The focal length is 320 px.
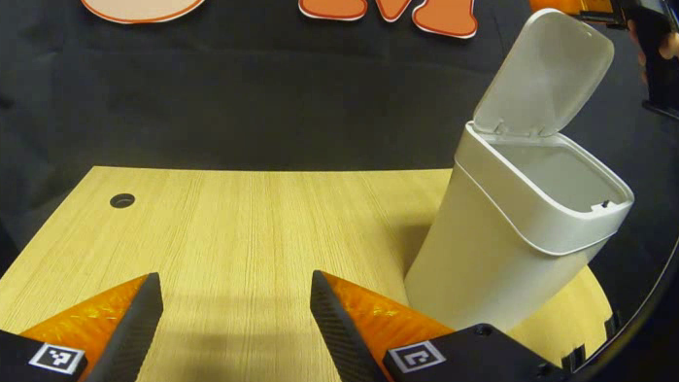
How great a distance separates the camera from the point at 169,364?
280 mm

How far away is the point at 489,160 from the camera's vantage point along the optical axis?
11.58 inches

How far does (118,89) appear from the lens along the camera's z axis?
435 millimetres

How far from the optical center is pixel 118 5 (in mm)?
331

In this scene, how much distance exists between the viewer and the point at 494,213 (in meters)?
0.285

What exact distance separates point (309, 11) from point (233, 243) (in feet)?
1.493

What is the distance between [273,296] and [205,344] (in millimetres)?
122

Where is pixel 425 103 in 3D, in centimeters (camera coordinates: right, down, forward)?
(19.2, -19.5, 61.7)

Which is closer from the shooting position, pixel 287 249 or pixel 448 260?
pixel 448 260

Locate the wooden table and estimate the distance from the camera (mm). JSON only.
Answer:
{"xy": [215, 228], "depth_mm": 490}

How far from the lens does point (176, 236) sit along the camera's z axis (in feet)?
1.487

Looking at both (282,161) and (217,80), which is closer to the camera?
(217,80)

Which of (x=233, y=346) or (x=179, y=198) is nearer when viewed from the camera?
(x=233, y=346)

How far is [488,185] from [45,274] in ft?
1.977

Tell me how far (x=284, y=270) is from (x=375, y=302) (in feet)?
1.164

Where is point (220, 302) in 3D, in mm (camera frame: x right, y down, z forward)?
(-147, 178, 379)

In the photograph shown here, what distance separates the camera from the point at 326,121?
1.948 ft

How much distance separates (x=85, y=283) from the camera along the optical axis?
1.062ft

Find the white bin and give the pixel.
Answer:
(507, 247)
